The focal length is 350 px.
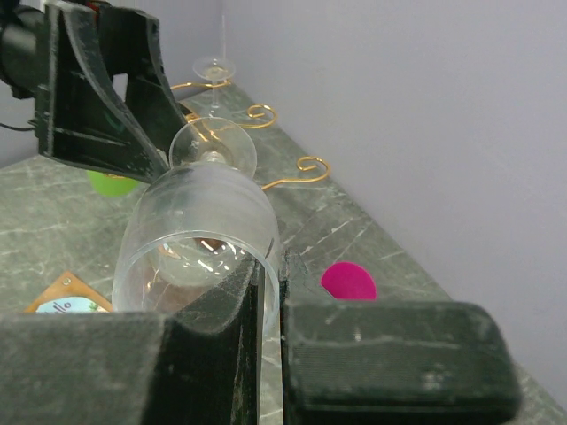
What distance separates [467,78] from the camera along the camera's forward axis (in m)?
0.47

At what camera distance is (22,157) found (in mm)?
740

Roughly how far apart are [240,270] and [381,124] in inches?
22.62

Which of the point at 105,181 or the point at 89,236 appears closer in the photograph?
the point at 105,181

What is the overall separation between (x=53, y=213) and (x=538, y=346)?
792mm

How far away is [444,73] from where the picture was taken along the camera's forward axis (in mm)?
492

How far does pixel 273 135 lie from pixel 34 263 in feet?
1.82

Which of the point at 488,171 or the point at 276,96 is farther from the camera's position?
the point at 276,96

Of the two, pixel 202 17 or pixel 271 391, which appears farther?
pixel 202 17

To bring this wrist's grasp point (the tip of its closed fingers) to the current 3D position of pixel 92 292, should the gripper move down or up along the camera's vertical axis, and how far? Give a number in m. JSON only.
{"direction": "down", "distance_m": 0.124}

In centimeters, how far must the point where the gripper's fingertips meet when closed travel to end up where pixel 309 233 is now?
57.7

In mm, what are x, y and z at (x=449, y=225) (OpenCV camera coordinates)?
(284, 27, 619)

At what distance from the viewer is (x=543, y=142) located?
43.2cm

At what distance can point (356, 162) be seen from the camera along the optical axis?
28.72 inches

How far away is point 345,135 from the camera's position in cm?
71.6

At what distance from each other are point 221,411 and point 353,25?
61.9 centimetres

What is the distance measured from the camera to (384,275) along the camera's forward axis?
697 millimetres

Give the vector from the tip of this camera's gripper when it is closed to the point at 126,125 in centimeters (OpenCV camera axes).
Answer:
(-10.7, -7.4, 8.4)

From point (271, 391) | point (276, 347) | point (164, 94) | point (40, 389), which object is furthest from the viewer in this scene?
point (276, 347)

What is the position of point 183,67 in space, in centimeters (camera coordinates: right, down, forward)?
(-26.2, -35.1, 85.4)

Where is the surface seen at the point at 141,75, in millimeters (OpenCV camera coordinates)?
(-124, -112, 288)

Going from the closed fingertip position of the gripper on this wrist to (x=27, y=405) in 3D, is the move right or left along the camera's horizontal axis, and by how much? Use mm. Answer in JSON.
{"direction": "left", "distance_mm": 19}

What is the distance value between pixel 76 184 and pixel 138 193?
12.6cm

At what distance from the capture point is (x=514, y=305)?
0.58m

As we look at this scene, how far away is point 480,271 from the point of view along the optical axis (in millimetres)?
611

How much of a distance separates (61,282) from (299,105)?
57.9cm

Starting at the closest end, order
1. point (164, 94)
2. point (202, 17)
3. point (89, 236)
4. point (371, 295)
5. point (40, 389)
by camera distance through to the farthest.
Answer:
point (40, 389), point (164, 94), point (371, 295), point (89, 236), point (202, 17)
